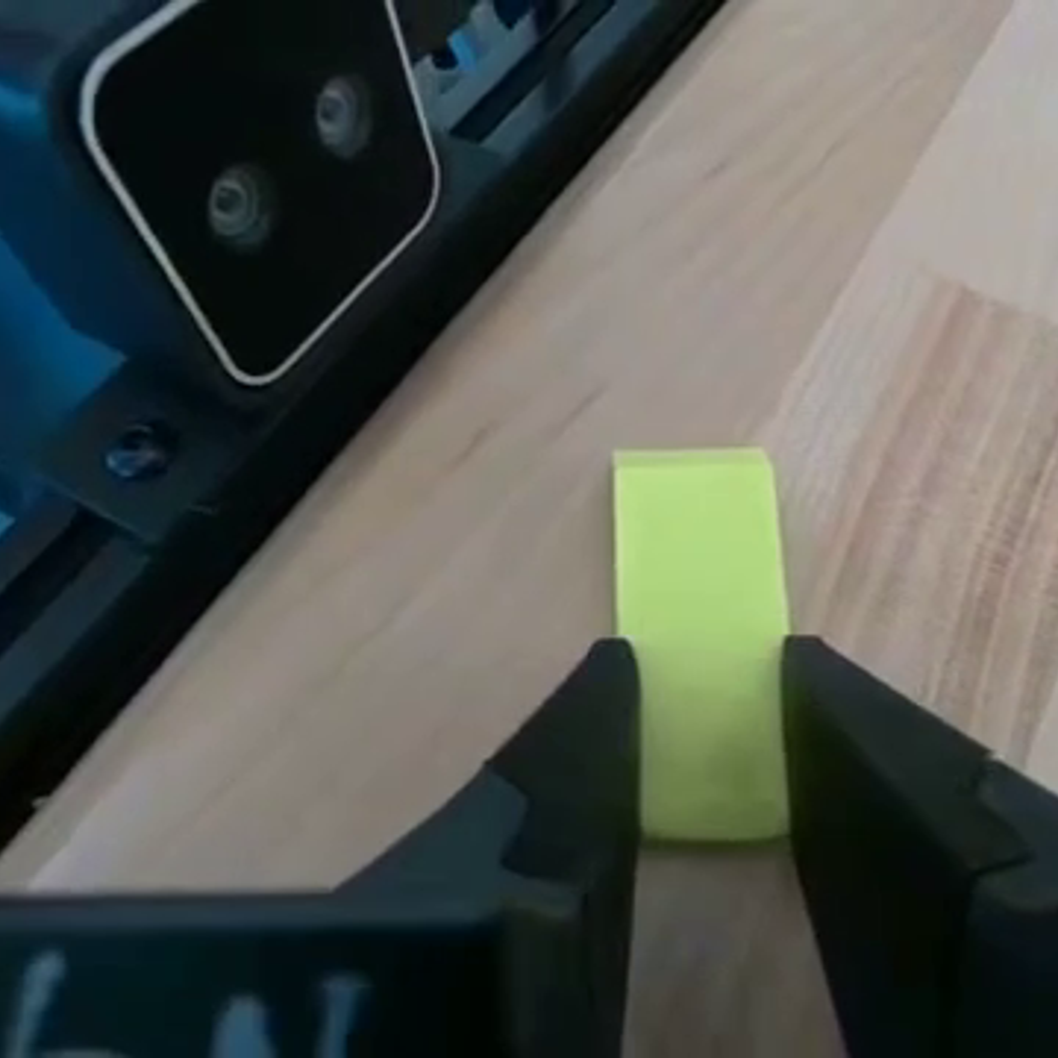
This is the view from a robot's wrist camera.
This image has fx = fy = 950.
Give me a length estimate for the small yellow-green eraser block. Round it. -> The longest visible dimension of the small yellow-green eraser block is 2 in.
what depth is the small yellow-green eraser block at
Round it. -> The scene depth at the small yellow-green eraser block is 4 in.
